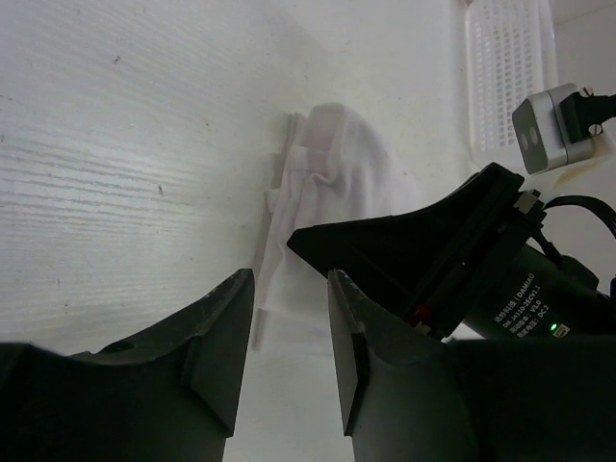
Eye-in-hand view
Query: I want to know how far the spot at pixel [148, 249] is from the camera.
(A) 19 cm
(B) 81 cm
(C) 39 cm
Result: A
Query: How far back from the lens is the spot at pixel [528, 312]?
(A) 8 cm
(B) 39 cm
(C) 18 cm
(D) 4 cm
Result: C
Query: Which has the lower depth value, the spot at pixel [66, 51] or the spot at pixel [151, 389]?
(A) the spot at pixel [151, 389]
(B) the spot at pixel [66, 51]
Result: A
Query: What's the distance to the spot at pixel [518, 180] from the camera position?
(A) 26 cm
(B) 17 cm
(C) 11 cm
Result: B
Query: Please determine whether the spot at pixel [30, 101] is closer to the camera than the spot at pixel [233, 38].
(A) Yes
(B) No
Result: A
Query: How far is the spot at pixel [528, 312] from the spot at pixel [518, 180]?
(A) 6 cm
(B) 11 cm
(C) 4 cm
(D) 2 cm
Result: A
